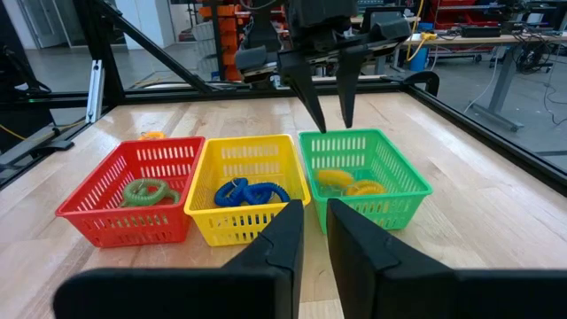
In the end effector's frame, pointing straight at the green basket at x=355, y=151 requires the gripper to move down.
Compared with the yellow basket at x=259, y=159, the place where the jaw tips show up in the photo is lower.
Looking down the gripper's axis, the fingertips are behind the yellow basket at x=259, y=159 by 26.2 cm.
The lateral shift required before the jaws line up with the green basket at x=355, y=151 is 8.3 cm right.
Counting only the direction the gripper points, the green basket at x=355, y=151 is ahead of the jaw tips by 27.4 cm.
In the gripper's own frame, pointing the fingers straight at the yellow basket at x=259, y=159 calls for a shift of 4.7 cm left and 7.4 cm down.
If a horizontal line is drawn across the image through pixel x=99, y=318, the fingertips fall above it.
